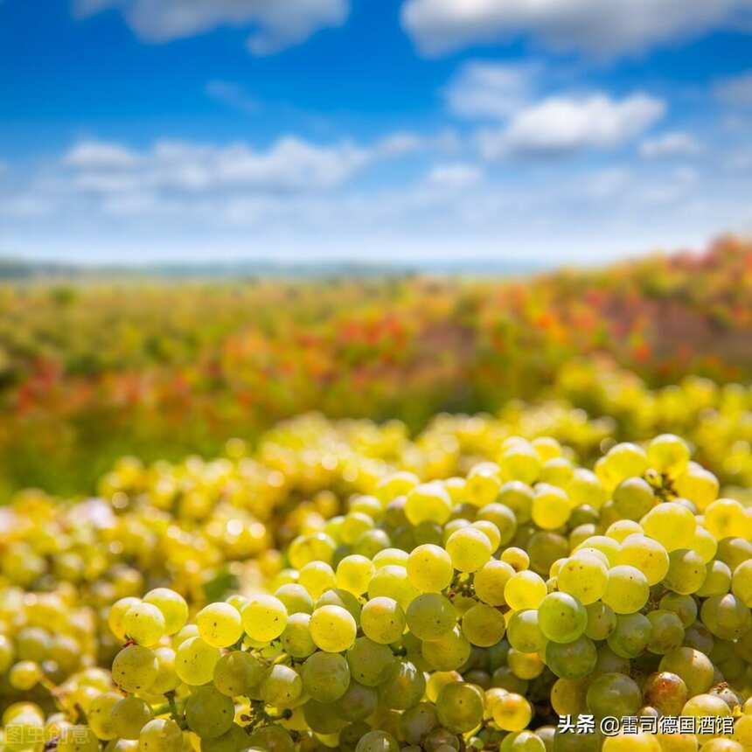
The depth of the green grape at (x=671, y=525) is 32 centimeters.
The yellow-green grape at (x=583, y=578) has a depth from the camera of 30 centimeters.
From the green grape at (x=671, y=525) to the yellow-green grape at (x=583, y=578) it is 4 centimeters.
The distance between the lens and the point at (x=446, y=637) is 31 centimeters.
As far as I can tell, the point at (x=324, y=635) is 30 centimeters from the camera.
The point at (x=431, y=588) sits 31 centimeters from the camera.
Measured point to point, the point at (x=446, y=637) and the point at (x=324, y=635) are 3 centimeters apart.
